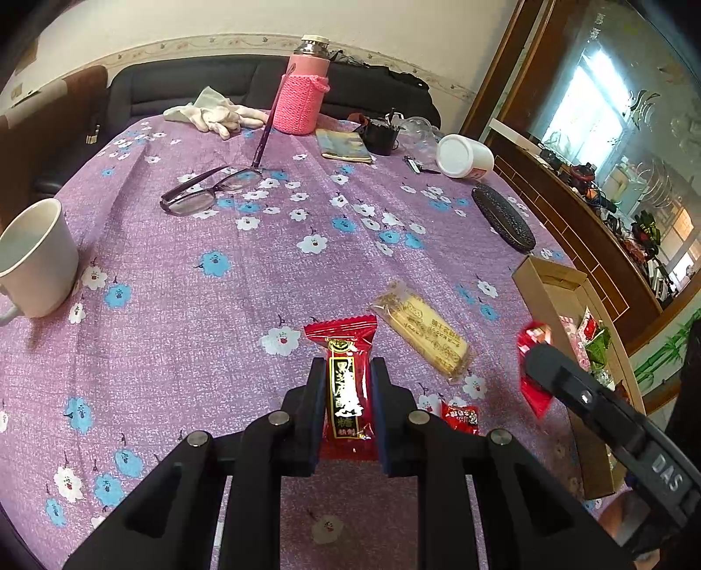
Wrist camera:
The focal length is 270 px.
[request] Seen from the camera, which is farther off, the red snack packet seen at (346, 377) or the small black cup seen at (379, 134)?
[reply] The small black cup.
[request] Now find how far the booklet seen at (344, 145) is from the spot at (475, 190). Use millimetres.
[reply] About 238mm.
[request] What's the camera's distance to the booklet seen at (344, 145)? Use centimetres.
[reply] About 39.8cm.
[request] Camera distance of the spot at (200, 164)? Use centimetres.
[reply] About 28.1cm.
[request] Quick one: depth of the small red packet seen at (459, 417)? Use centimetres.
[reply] About 16.0cm.
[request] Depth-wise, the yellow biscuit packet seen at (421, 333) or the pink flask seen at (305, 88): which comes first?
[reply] The yellow biscuit packet.
